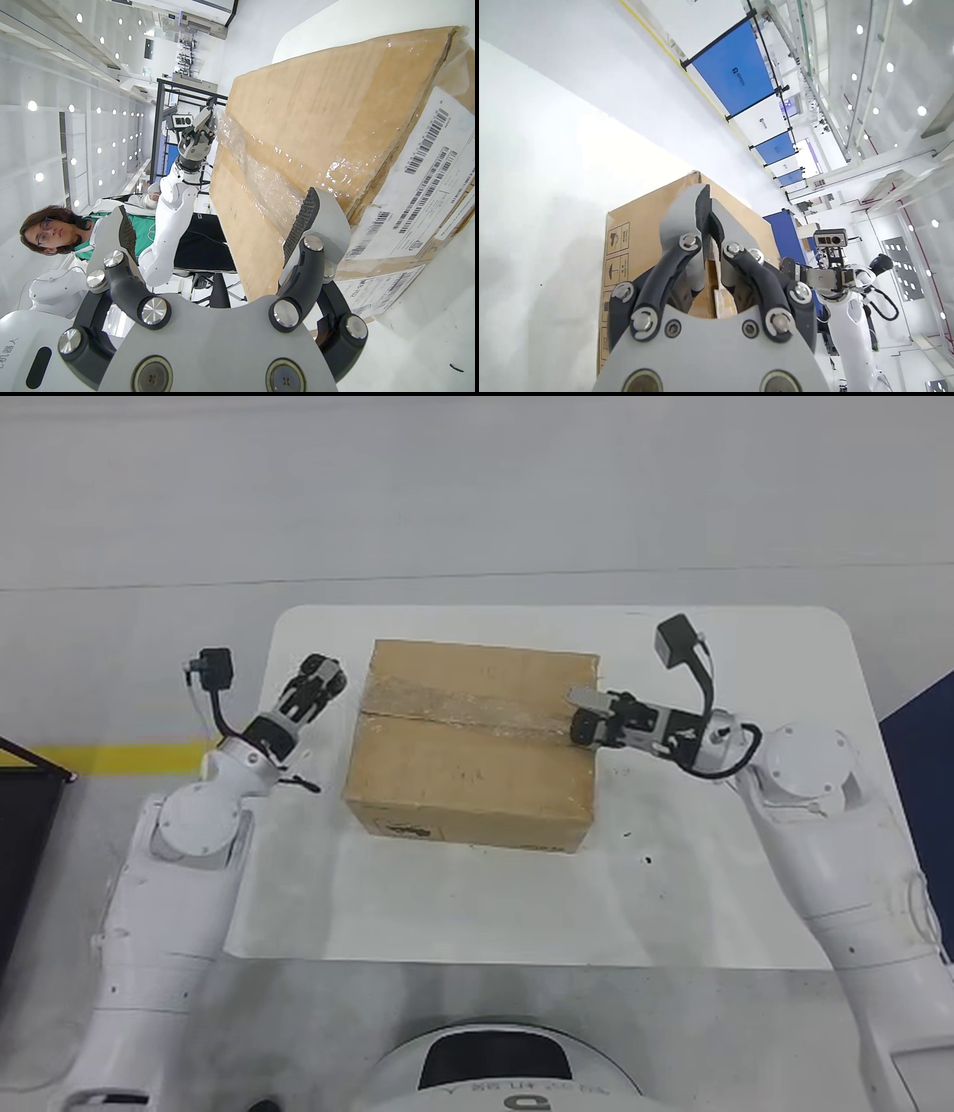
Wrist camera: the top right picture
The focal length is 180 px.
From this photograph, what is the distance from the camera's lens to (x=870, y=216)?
19.274 feet

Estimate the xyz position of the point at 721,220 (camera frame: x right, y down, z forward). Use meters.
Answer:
(0.003, 0.015, 0.110)

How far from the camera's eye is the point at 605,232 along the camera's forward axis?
24.5cm

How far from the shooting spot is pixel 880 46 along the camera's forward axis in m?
3.334

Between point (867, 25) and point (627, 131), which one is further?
point (867, 25)

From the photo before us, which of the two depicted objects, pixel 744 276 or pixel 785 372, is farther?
pixel 744 276

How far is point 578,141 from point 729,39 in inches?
123.09

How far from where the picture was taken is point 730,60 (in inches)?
110.94

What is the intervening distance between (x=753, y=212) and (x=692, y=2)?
2893 mm

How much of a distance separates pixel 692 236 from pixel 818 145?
23.029 ft

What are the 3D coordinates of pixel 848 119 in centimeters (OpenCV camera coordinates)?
(406.2, -235.4, 558.9)

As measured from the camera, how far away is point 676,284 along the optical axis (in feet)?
0.254

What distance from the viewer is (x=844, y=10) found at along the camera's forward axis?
3.585 metres

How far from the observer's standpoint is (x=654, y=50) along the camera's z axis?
6.774 feet

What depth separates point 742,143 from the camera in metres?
4.444

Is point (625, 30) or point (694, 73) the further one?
point (694, 73)

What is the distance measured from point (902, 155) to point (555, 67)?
609.3cm

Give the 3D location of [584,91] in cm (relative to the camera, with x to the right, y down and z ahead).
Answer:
(-80.4, -63.3, 106.5)

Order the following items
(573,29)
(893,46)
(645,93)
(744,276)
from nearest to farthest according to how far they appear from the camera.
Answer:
(744,276) → (573,29) → (645,93) → (893,46)

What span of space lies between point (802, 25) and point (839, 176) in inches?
157.82

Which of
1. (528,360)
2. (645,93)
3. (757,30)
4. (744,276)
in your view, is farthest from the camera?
(757,30)

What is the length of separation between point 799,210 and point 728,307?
279.03 inches

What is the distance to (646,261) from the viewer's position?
0.191 meters
